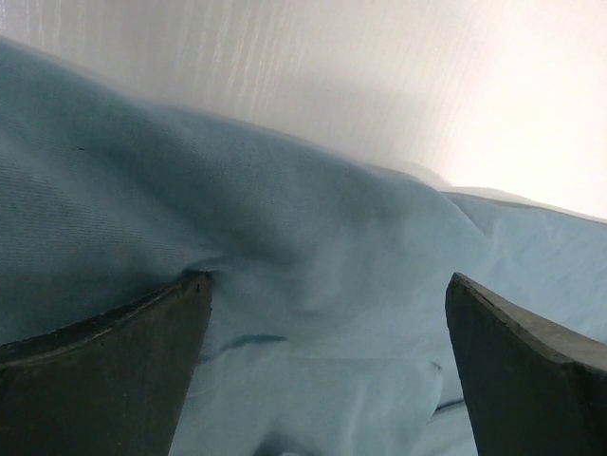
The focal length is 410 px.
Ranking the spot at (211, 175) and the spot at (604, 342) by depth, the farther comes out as the spot at (604, 342).
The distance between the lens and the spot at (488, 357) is 3.9 inches.
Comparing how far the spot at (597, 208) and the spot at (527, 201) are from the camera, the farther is the spot at (597, 208).
